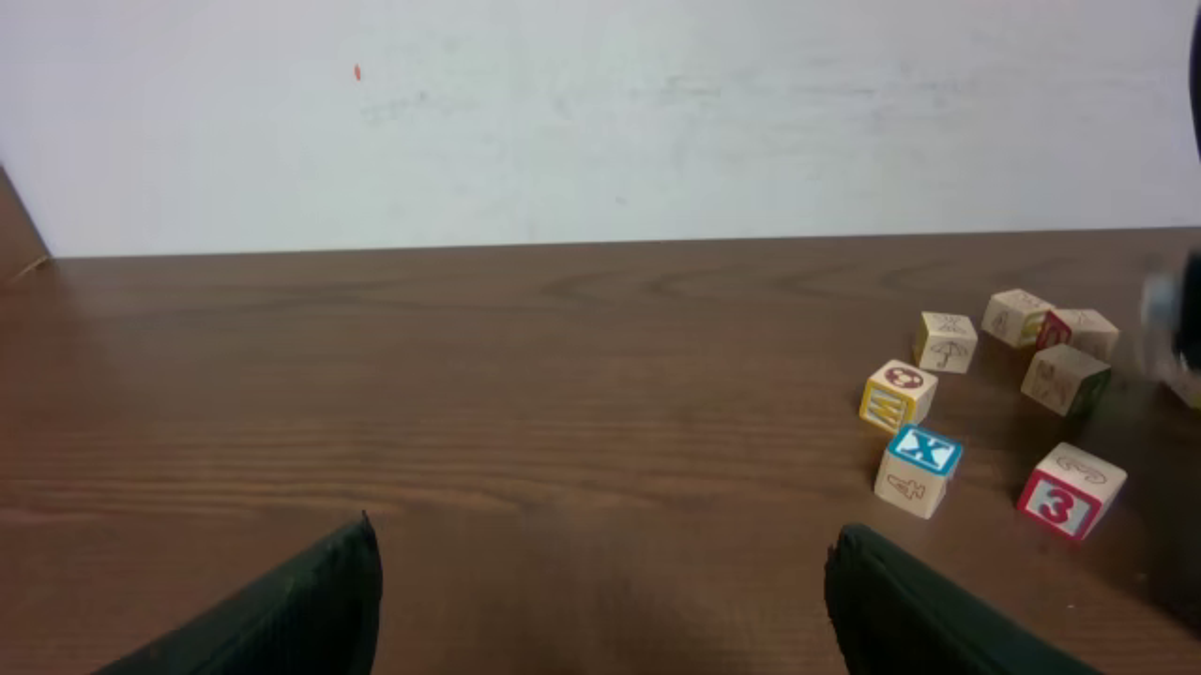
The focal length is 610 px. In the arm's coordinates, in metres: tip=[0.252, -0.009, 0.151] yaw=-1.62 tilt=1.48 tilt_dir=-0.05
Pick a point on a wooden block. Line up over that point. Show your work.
Wooden block: pixel (920, 462)
Where the gripper would land: below the image
Offset right in the image ~ 0.151 m
Offset up in the image ~ 0.158 m
Image right, in the arm's axes = (cos(yaw), sin(yaw)) = (cos(-1.62), sin(-1.62)) = (-0.049, -0.999)
Image up, in the arm's axes = (-sin(yaw), cos(yaw)) = (0.999, -0.049)
Move = offset right * image right + offset up * image up = 0.151 * (-0.049, -0.999) + 0.158 * (0.999, -0.049) = (0.150, -0.159) m
New position = tip + move = (0.252, -0.009) + (0.150, -0.159) = (0.402, -0.168) m
Length of the move = sqrt(0.150**2 + (-0.159)**2) = 0.219 m
Already lined up (within 0.02 m)? 0.219 >= 0.02, so no
